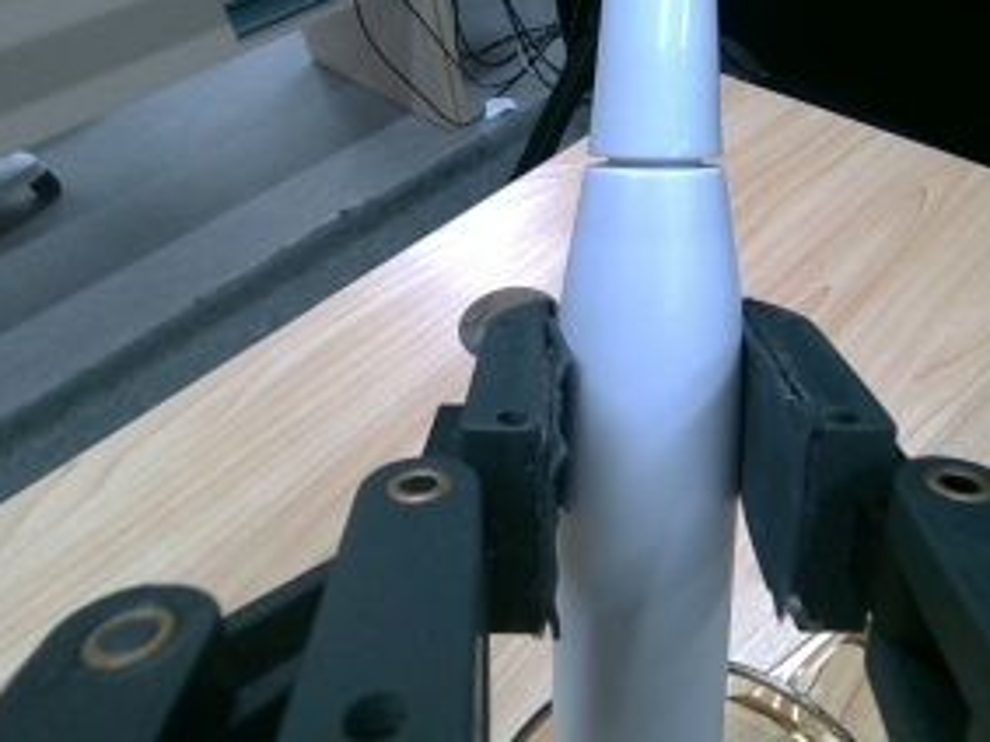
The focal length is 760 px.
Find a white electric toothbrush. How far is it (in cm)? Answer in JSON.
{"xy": [652, 292], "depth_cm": 9.0}
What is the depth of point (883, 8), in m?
1.092
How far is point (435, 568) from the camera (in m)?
0.060
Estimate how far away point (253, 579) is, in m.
0.276
